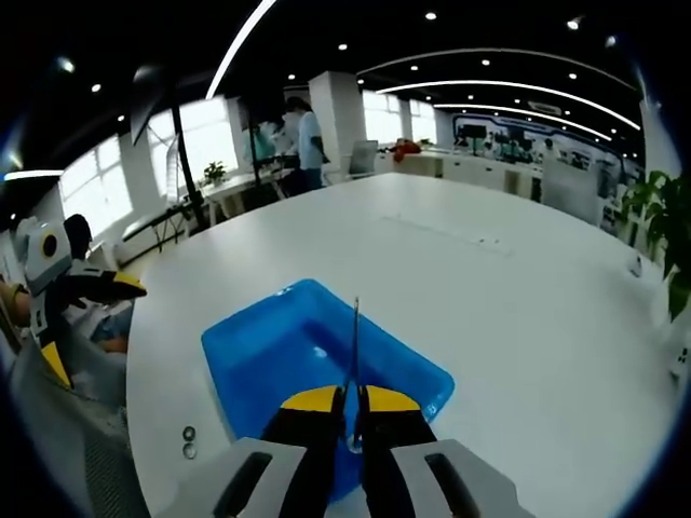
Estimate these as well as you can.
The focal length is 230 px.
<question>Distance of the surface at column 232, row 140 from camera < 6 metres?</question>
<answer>yes</answer>
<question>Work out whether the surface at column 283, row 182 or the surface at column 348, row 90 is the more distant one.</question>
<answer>The surface at column 348, row 90 is further away.</answer>
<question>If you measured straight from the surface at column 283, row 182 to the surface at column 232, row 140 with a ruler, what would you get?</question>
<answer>I'd say 2.40 metres.</answer>
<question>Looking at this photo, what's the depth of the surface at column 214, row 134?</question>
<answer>Its depth is about 2.91 metres.</answer>
